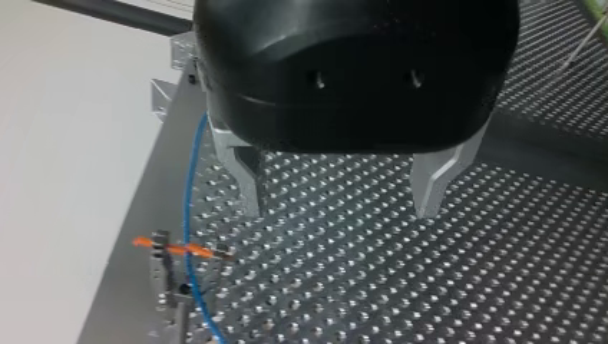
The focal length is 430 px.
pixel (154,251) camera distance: 19.1 centimetres
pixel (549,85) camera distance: 73.5 centimetres
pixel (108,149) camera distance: 45.4 centimetres
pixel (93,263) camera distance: 36.9 centimetres
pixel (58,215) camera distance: 39.2 centimetres
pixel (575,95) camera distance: 73.6 centimetres
